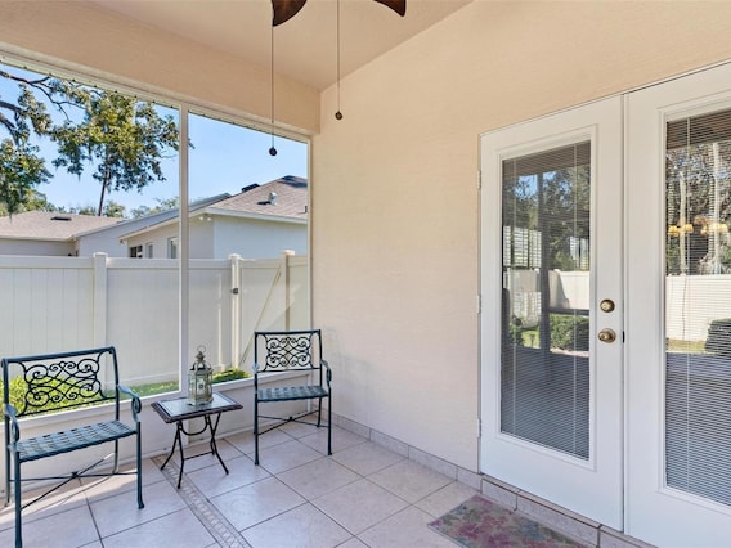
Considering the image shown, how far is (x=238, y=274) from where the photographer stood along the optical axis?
11.2 ft

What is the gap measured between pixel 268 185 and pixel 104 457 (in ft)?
7.74

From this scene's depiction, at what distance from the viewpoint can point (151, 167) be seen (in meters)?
2.98

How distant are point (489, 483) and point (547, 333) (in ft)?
3.20

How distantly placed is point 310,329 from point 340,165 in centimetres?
152

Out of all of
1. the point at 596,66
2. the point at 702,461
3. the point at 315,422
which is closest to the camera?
the point at 702,461

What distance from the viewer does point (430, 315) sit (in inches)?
108

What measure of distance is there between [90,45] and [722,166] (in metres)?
3.51

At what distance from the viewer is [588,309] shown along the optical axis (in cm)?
199

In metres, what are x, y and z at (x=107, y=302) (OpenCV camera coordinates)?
(-1.80, 0.20, 2.84)

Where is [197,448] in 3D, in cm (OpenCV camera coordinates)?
(-127, 132, 304)

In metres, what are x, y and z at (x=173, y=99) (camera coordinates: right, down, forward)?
(-1.43, -1.30, 3.00)

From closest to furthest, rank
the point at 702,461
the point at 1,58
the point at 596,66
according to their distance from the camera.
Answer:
1. the point at 702,461
2. the point at 596,66
3. the point at 1,58

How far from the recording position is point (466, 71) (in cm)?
250

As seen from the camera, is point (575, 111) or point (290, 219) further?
point (290, 219)

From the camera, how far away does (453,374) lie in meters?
2.59

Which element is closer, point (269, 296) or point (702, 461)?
point (702, 461)

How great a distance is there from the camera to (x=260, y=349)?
11.3ft

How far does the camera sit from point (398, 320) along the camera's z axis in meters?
2.97

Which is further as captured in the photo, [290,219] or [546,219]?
[290,219]

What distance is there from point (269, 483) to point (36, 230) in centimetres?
218

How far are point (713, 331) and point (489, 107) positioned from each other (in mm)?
1628

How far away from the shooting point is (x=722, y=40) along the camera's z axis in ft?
5.19
